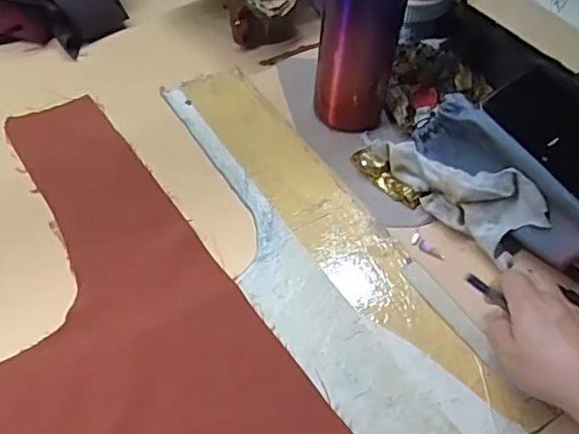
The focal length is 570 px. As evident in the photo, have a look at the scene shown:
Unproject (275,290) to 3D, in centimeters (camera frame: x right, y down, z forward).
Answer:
(-1.2, 6.0, 45.9)

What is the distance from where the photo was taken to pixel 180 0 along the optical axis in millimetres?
701

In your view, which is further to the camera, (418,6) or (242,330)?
(418,6)

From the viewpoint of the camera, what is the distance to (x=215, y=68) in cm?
63.0

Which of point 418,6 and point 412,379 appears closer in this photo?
point 412,379

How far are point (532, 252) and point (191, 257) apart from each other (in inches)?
11.37

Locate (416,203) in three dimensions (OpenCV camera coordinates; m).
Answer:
(0.116, -0.012, 0.516)

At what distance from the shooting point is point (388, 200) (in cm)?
52.3

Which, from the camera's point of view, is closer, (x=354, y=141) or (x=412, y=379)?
(x=412, y=379)

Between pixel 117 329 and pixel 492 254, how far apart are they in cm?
30.9

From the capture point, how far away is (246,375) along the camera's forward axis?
15.84 inches

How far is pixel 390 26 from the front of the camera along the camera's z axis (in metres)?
0.502

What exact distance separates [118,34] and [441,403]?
0.531 metres

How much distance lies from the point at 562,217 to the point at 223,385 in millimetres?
292

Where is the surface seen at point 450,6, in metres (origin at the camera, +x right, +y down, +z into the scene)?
(0.167, -0.219, 0.590)

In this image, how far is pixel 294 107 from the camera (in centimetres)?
60.3

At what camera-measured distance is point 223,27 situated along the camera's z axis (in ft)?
2.236

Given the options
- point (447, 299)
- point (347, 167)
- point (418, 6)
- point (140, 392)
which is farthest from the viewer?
point (418, 6)

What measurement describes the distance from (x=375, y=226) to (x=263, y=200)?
4.07 inches

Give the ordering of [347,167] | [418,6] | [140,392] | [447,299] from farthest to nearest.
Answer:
[418,6]
[347,167]
[447,299]
[140,392]

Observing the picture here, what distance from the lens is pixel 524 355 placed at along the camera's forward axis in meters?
0.370

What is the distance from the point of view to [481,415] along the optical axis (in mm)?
400

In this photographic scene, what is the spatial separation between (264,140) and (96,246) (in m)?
0.192
